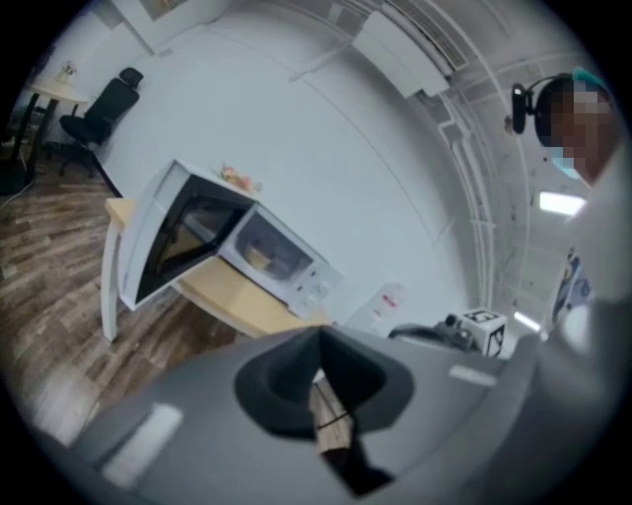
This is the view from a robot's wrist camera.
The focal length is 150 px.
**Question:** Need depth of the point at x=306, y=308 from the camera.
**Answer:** 0.55 m

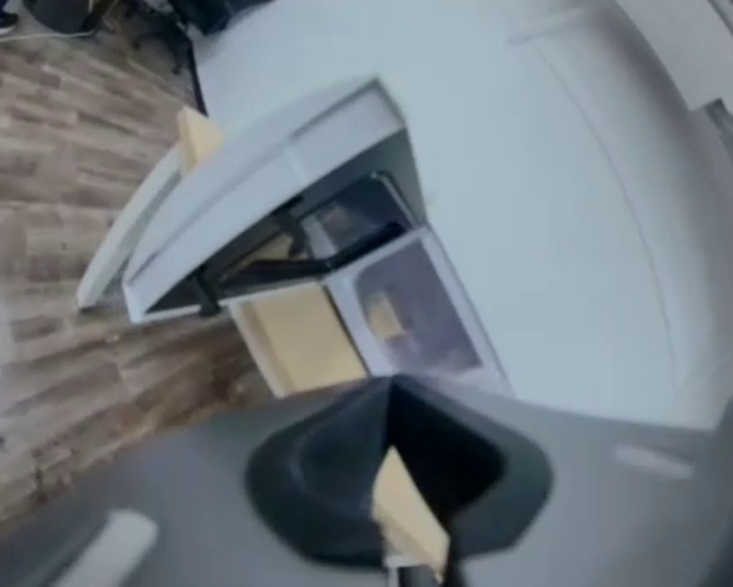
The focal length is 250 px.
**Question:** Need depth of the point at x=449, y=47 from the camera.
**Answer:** 0.96 m

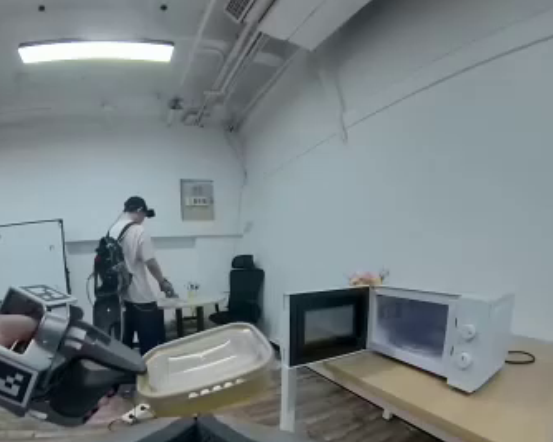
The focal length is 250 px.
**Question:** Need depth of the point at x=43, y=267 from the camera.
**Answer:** 1.93 m

